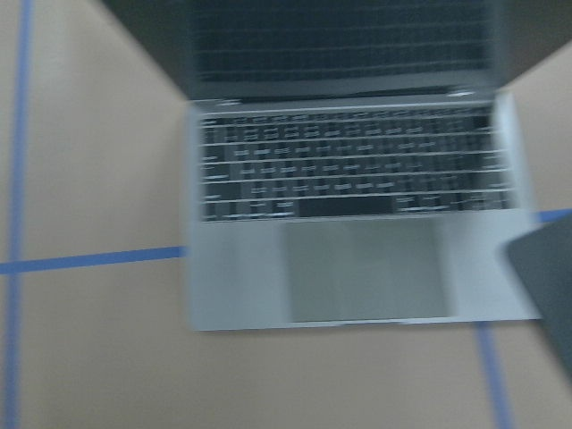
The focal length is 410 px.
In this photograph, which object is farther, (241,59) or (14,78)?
(14,78)

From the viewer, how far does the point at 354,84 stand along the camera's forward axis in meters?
0.355

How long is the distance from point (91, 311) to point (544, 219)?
386 mm

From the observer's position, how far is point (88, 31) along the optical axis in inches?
16.38

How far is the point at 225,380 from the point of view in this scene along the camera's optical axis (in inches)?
13.45

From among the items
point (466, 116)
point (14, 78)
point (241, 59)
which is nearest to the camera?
point (241, 59)

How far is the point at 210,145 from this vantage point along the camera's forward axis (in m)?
0.363

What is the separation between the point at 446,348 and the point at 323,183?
0.164m

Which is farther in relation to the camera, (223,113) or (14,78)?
(14,78)

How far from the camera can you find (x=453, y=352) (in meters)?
0.330

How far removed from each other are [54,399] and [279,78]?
33.2 centimetres

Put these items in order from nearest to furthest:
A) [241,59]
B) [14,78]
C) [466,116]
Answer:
[241,59]
[466,116]
[14,78]

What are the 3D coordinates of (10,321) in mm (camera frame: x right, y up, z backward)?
(-235, -90, -352)

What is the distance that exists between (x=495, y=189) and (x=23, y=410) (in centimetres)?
43.0

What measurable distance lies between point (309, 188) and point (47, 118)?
0.266 metres

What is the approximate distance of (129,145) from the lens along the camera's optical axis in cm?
38.8

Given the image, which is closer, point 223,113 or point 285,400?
point 285,400

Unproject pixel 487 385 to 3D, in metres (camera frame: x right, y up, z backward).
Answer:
(0.158, -0.133, -0.324)

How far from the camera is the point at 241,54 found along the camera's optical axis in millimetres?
323

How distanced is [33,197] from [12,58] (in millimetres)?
150

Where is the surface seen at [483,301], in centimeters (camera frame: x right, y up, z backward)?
(15.6, -6.8, -32.8)

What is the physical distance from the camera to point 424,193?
0.338 m

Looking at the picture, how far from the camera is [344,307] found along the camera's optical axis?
333 mm
